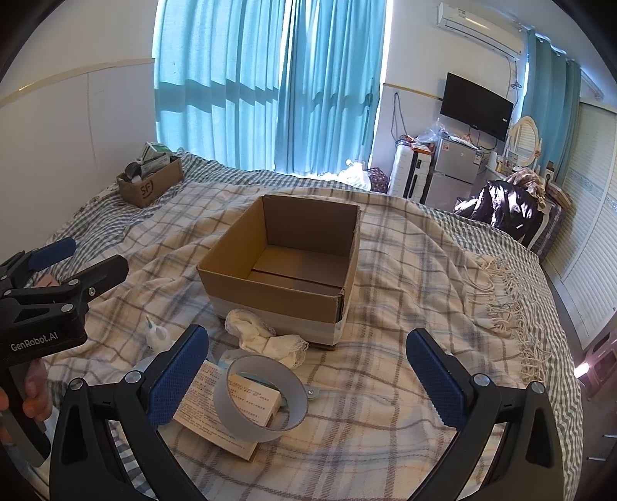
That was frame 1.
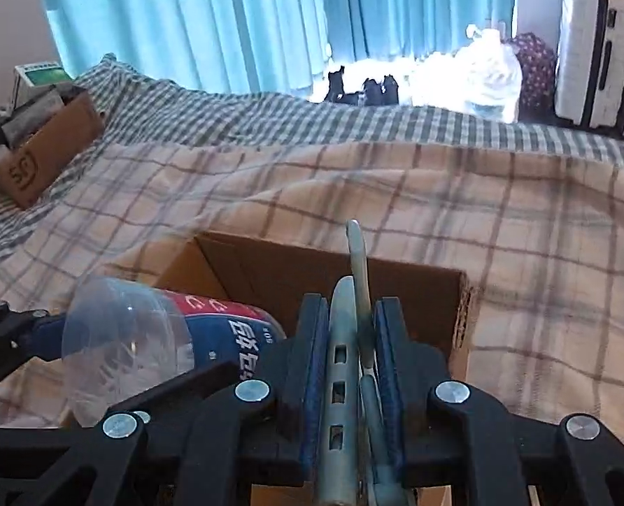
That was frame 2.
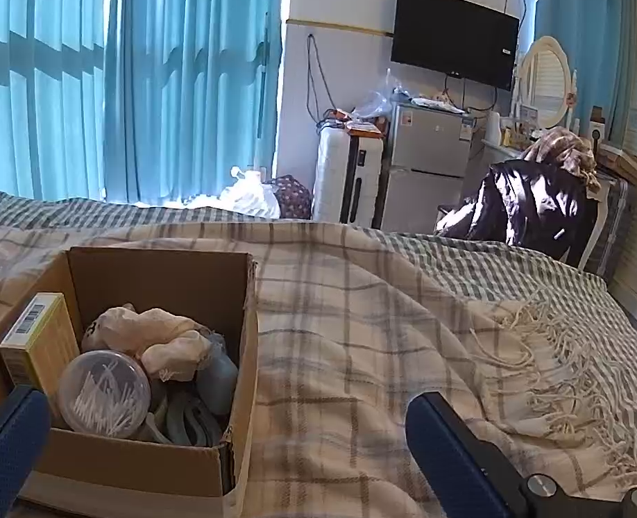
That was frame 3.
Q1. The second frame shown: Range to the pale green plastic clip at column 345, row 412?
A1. 0.09 m

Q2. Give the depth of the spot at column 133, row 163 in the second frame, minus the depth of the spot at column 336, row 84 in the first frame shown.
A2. -1.29 m

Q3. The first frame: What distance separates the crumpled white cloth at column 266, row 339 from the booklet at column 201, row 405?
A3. 0.11 m

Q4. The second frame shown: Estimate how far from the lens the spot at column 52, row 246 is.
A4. 0.46 m

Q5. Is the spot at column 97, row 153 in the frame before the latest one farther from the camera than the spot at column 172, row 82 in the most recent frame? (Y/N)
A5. N

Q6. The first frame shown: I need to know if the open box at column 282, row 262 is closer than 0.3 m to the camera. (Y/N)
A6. N

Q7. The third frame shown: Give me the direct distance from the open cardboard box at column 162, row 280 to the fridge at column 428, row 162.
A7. 1.79 m

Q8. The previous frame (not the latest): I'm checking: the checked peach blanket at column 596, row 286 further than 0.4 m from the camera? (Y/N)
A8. N

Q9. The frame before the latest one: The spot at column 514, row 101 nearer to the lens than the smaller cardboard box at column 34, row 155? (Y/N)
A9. N

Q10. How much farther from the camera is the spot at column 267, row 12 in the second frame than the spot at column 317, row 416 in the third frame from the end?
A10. 1.31 m

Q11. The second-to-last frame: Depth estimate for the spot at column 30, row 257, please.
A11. 0.45 m

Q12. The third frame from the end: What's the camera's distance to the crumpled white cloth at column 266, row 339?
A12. 0.27 m

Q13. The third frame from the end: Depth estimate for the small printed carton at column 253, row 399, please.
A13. 0.18 m

